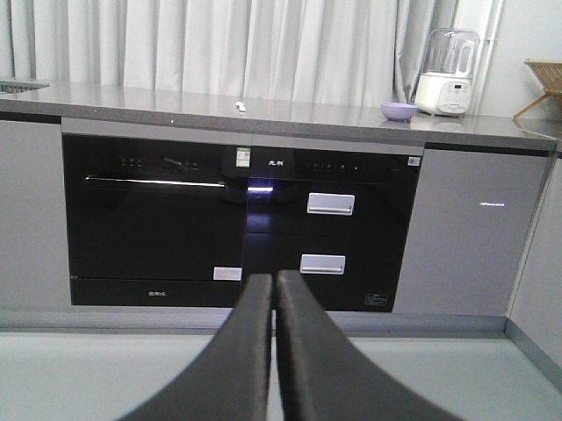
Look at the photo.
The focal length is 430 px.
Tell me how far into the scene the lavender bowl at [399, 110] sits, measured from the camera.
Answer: 1.56 m.
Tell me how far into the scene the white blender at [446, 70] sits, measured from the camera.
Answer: 1.90 m.
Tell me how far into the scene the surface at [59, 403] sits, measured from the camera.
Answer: 1.25 m.
